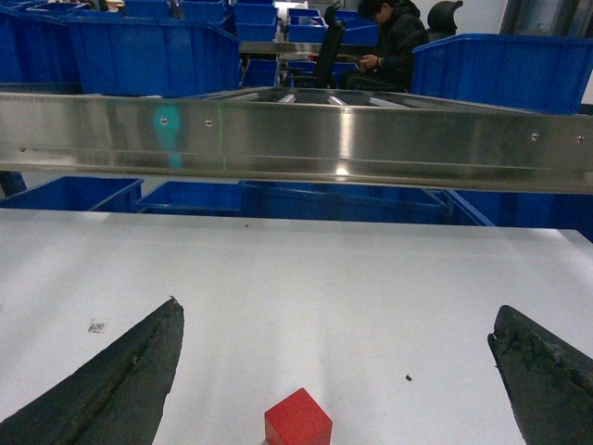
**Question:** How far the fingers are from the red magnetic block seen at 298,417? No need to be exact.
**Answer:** Around 18 centimeters to the red magnetic block seen at 298,417.

